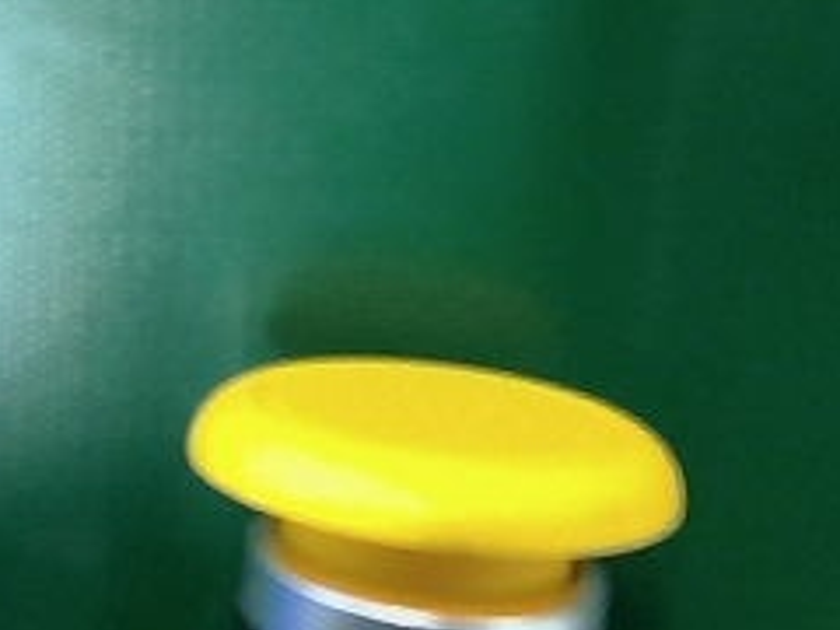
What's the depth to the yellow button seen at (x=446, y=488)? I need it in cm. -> approx. 12.8 centimeters
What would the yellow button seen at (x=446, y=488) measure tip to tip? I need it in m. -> approx. 0.041 meters
